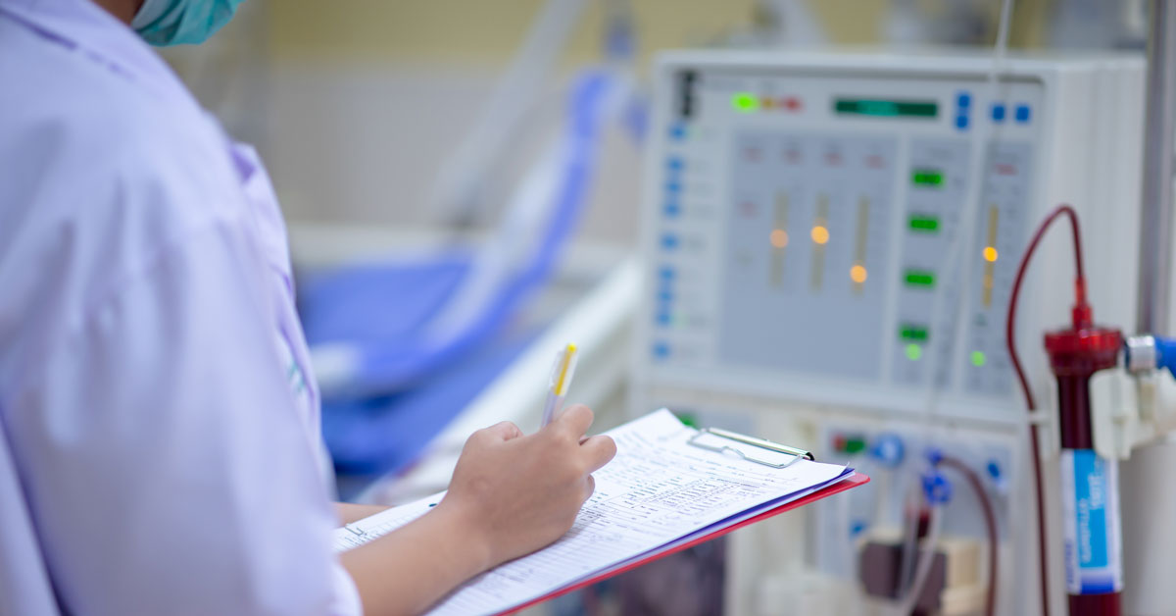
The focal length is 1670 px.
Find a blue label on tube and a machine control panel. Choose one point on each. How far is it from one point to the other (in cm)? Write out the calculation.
Blue label on tube: pixel (1092, 523), depth ≈ 132.4 cm
Machine control panel: pixel (837, 228), depth ≈ 157.0 cm
Gap in the image plane ≈ 29.6 cm
Depth gap = 157.0 - 132.4 = 24.6 cm
Distance = √(gap in the image plane² + depth gap²) = √(29.6² + 24.6²) = 38.5 cm
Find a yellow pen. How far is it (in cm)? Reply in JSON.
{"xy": [559, 382], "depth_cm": 114.7}
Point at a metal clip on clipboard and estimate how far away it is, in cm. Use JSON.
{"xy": [752, 443], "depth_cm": 123.5}
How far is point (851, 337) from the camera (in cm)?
157.9
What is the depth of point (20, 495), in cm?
96.8
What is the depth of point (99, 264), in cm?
93.8
